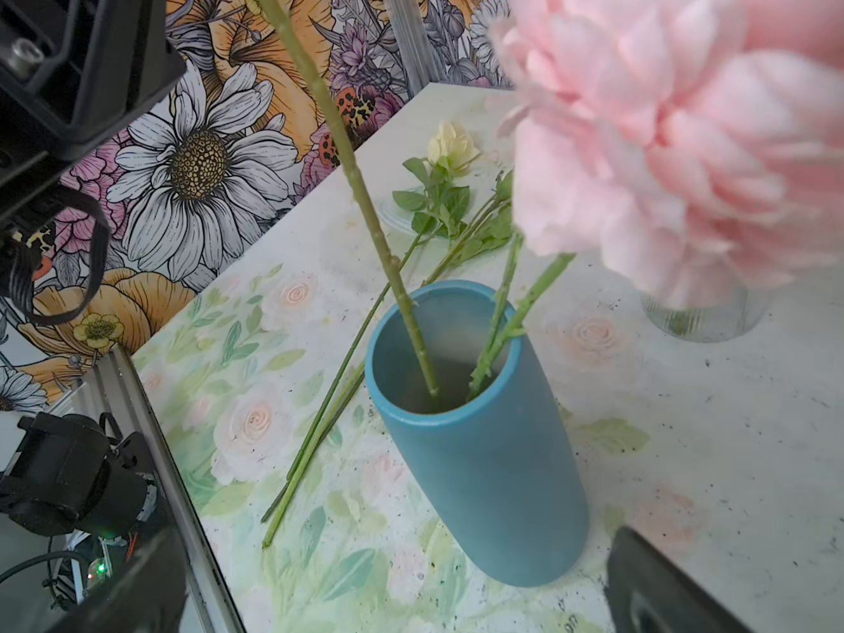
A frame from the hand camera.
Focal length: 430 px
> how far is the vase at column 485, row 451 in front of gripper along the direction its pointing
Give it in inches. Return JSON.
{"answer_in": 2.7}
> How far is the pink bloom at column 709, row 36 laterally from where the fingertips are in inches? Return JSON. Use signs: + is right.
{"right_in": 1.6}
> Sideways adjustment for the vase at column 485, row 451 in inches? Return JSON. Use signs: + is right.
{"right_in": 1.5}
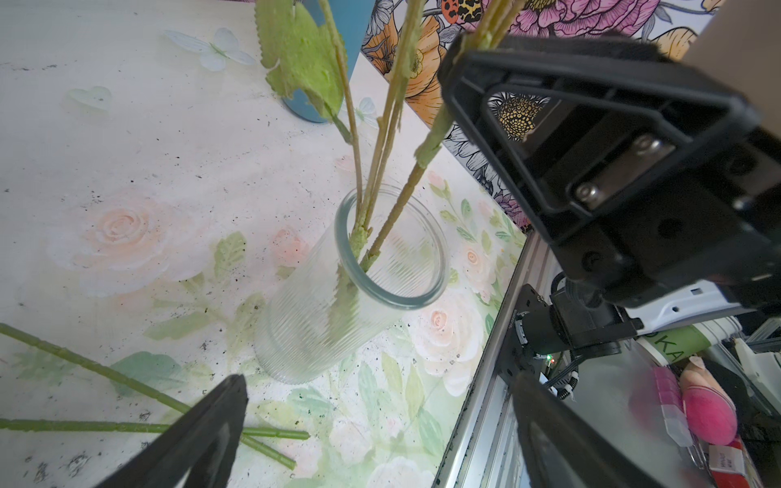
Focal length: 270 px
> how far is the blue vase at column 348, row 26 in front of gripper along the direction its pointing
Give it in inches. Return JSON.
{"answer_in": 14.3}
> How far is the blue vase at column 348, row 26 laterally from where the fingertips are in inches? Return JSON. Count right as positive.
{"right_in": -1.4}
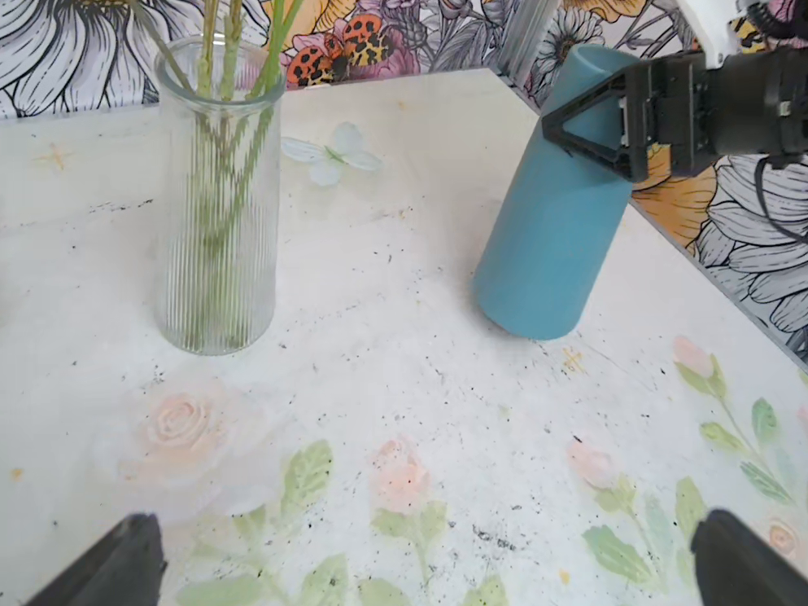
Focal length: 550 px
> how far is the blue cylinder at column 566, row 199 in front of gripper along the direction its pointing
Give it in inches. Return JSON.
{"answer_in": 12.1}
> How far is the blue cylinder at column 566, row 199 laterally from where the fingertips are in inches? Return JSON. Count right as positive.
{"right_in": 4.1}
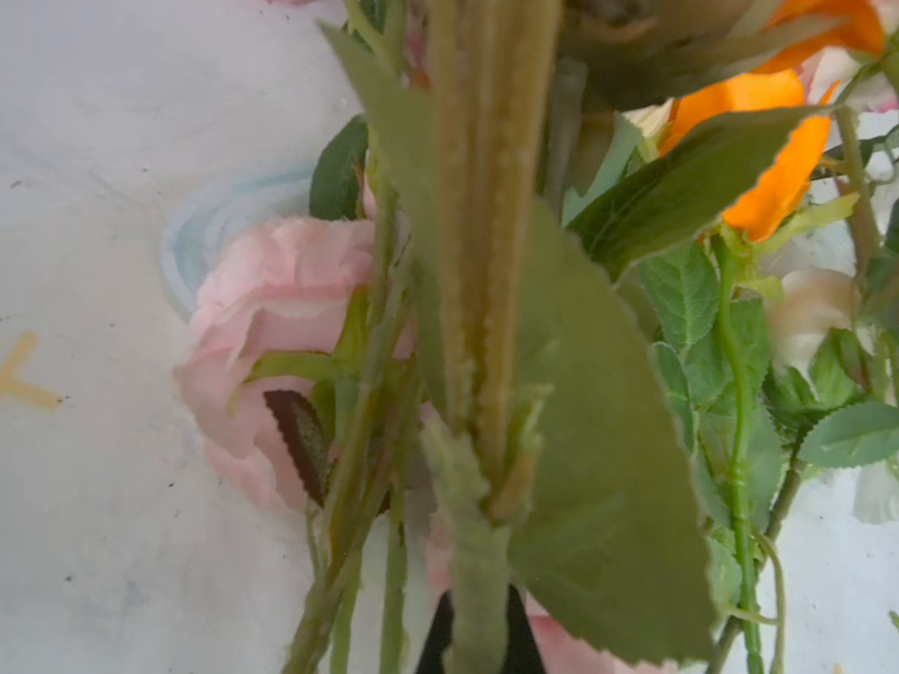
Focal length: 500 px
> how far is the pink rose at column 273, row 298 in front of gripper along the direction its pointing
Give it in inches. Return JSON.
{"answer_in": 1.4}
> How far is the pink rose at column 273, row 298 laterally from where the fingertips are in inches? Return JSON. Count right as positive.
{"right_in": -1.6}
